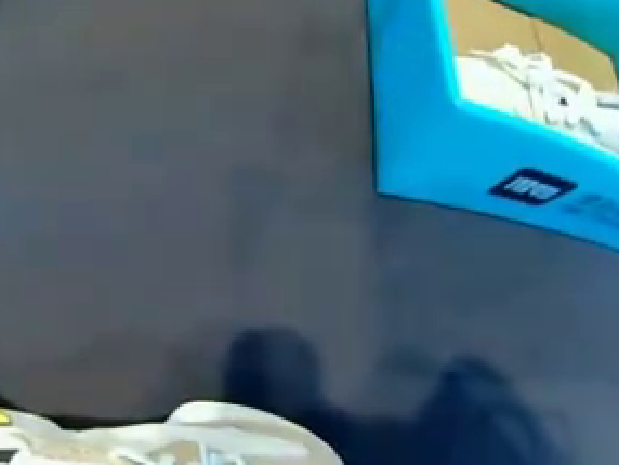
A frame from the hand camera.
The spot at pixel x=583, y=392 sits 36.5 cm from the camera.
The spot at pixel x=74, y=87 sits 35.1 cm from the camera.
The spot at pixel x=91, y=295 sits 30.4 cm from the camera.
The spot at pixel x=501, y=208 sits 37.0 cm from the camera.
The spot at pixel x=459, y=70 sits 34.6 cm from the camera.
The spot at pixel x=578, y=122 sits 32.6 cm from the camera.
